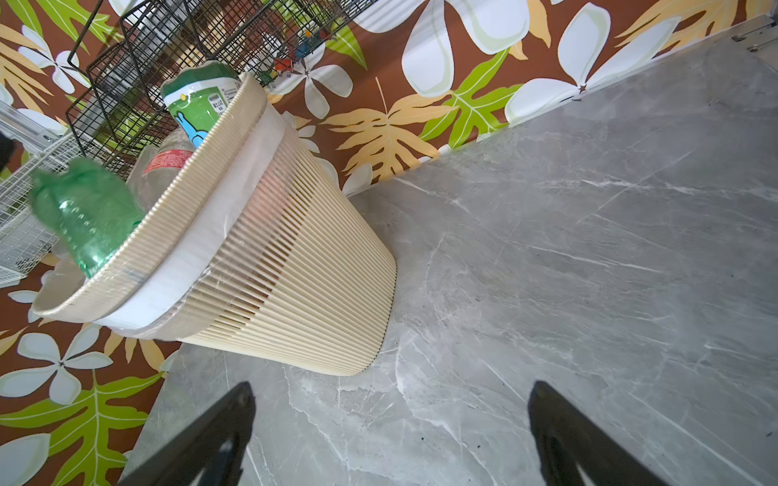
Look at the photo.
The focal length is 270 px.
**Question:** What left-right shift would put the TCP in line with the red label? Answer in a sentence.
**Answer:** The horizontal offset in the image from the tool tip to the red label is 18.6 centimetres to the left.

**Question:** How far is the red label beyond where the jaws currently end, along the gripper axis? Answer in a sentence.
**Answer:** Along the gripper's pointing direction, the red label lies ahead of the fingertips by 17.2 centimetres.

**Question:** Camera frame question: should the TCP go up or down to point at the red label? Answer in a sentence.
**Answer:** To aim directly at the red label, the end effector must shift, in its own camera frame, up.

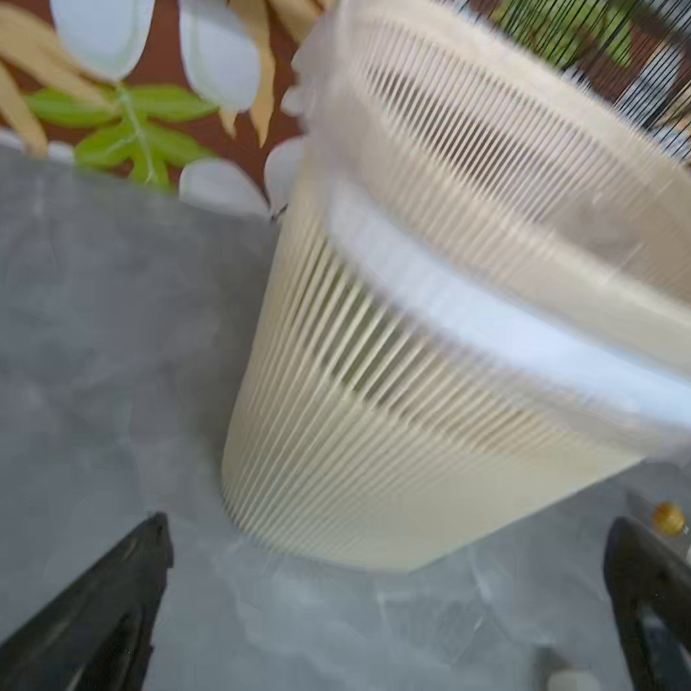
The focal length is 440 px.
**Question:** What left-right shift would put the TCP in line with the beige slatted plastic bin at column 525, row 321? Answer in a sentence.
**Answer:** The horizontal offset in the image from the tool tip to the beige slatted plastic bin is 4.4 centimetres to the right.

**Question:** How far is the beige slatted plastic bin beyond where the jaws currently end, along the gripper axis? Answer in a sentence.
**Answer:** Along the gripper's pointing direction, the beige slatted plastic bin lies ahead of the fingertips by 5.8 centimetres.

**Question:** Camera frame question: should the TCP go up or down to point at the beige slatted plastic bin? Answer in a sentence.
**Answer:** To aim directly at the beige slatted plastic bin, the end effector must shift, in its own camera frame, up.

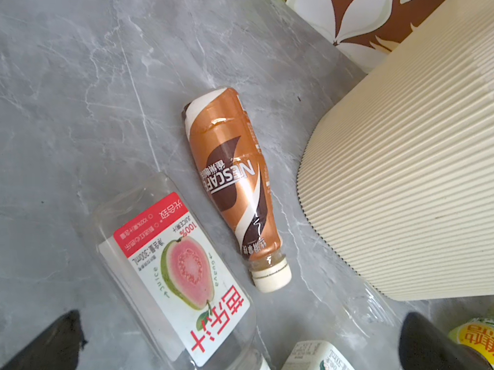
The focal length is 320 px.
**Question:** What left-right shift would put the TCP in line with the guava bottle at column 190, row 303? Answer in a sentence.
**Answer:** The horizontal offset in the image from the tool tip to the guava bottle at column 190, row 303 is 3.0 centimetres to the left.

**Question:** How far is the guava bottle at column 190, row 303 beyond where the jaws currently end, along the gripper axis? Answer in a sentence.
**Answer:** Along the gripper's pointing direction, the guava bottle at column 190, row 303 lies ahead of the fingertips by 7.7 centimetres.

